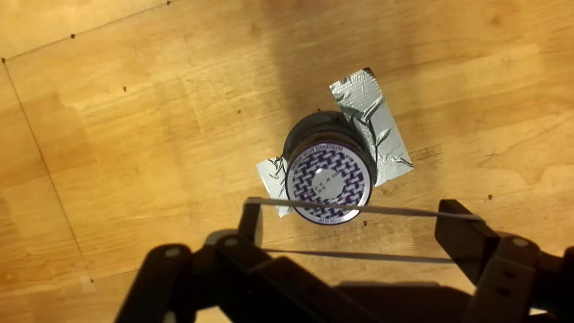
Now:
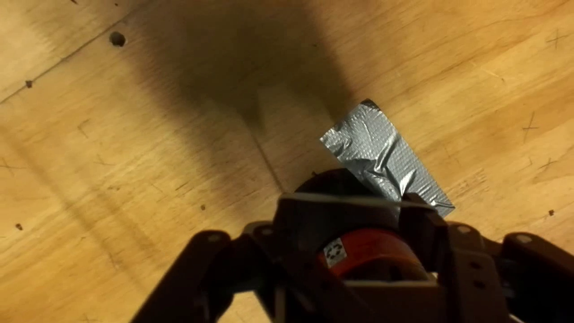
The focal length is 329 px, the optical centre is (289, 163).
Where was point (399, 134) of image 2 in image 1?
[384, 98]
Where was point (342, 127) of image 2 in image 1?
[346, 82]
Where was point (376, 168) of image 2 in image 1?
[362, 118]
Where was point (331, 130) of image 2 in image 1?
[338, 82]
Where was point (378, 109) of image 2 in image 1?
[373, 77]
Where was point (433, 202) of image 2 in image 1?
[398, 158]
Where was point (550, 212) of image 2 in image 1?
[489, 197]
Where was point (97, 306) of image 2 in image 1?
[146, 162]
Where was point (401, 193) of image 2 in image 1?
[376, 142]
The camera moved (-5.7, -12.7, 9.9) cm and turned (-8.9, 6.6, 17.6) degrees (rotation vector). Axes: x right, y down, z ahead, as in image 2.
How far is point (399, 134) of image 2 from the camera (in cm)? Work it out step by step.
Same point in image 1: (384, 98)
Lens distortion: small
With the camera's turn undone = (384, 98) rotated by (8.9, -6.6, -17.6) degrees = (316, 25)
Shift in y = 25 - 134 = -109 px
Pixels from centre = 25 - 163 = -138 px
Depth = (focal length * move down - pixels from centre * move ahead) / shift = (329 * (-12.7) - (-138) * 9.9) / (-109) = (-4178.3 - (-1366.2)) / (-109) = -2812.1 / (-109) = 25.8 cm
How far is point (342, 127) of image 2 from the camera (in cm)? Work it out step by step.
Same point in image 1: (346, 82)
Lens distortion: small
With the camera's turn undone = (346, 82) rotated by (8.9, -6.6, -17.6) degrees = (274, 18)
Shift in y = 18 - 127 = -109 px
Pixels from centre = 18 - 163 = -145 px
Depth = (focal length * move down - pixels from centre * move ahead) / shift = (329 * (-12.7) - (-145) * 9.9) / (-109) = (-4178.3 - (-1435.5)) / (-109) = -2742.8 / (-109) = 25.2 cm
